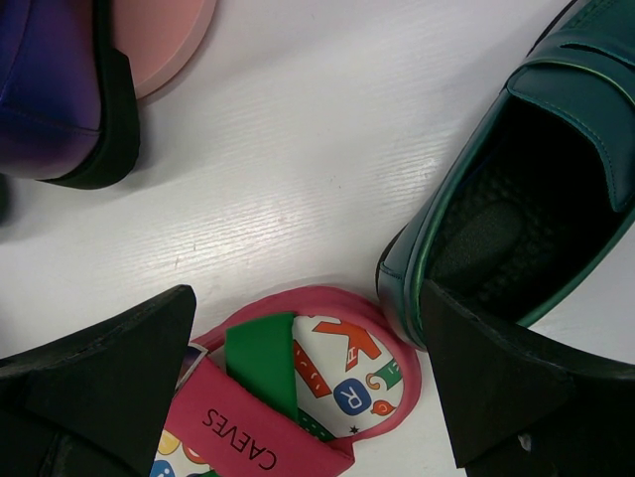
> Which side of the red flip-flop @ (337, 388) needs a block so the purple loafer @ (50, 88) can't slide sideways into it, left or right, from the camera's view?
left
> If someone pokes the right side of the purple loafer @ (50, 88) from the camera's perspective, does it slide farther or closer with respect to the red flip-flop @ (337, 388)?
farther
